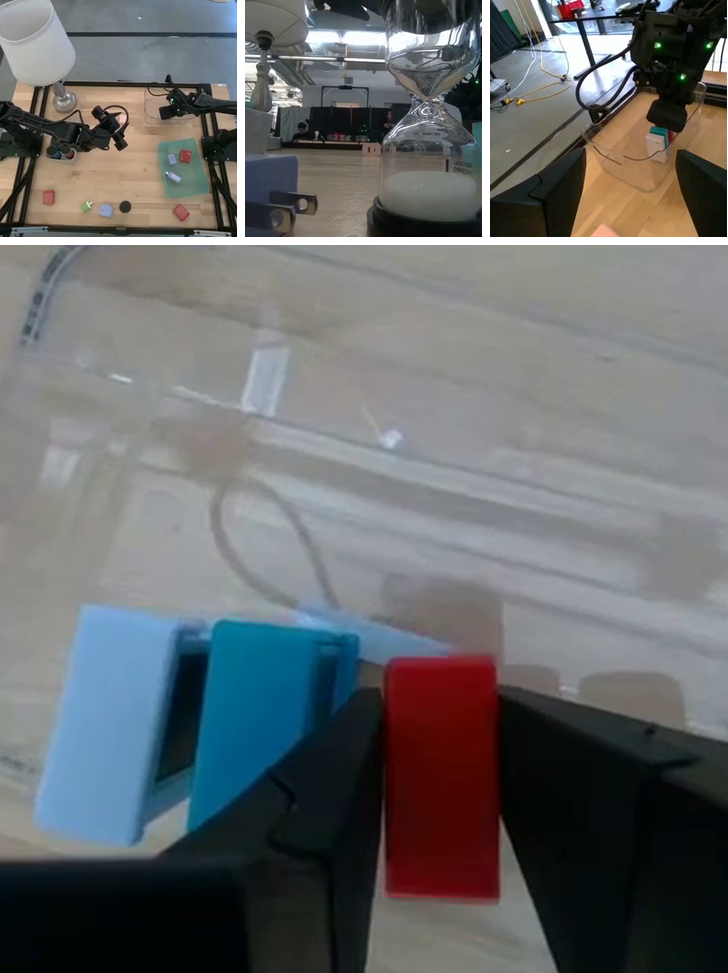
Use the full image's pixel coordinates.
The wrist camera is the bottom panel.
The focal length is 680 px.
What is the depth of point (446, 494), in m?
0.164
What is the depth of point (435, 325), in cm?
16.6
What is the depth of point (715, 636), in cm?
15.7
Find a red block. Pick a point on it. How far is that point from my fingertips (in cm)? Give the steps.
Where the fingertips would meet: at (445, 720), depth ≈ 10.9 cm
Red block: at (441, 777), depth ≈ 9.0 cm
Forward = object depth − fingertip depth = 9.0 − 10.9 = -1.9 cm
Right of the fingertips ≈ -0.2 cm
Down from the fingertips ≈ 0.5 cm
Straight-line distance = √(forward² + right² + down²) = √((-1.9)² + (-0.2)² + 0.5²) = 2.0 cm
